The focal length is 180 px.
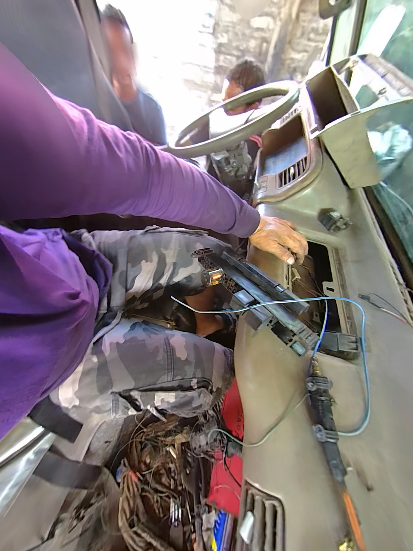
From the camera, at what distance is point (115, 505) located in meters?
0.56

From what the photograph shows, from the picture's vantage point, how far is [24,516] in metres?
0.41

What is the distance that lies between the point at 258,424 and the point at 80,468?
568 millimetres

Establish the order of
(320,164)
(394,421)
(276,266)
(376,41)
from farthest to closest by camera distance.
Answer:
(376,41), (320,164), (276,266), (394,421)

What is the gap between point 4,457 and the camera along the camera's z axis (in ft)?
1.25

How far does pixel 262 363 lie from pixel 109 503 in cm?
74.8

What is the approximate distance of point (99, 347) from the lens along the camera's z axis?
0.34 m

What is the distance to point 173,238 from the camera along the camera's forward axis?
466mm

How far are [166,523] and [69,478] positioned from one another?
365 mm

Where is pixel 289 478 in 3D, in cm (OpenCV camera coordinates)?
(10.3, 25.1, 21.7)

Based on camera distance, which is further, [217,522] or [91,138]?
[217,522]

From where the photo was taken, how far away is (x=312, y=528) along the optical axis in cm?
19.6

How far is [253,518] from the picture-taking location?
8.09 inches

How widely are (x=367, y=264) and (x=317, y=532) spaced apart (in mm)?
426

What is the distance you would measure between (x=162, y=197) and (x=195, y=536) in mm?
972

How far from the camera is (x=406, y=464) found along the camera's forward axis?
0.22 metres

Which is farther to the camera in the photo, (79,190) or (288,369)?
(288,369)

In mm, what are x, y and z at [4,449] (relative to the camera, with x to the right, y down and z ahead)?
(-441, 380, 384)

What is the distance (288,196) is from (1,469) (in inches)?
35.47

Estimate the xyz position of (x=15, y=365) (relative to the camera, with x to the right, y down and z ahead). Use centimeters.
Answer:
(-17.0, 8.1, 15.7)

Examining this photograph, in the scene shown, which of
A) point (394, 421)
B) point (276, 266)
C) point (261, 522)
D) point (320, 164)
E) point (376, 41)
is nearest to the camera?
point (261, 522)

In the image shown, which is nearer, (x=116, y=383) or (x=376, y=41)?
(x=116, y=383)

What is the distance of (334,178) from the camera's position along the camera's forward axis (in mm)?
449
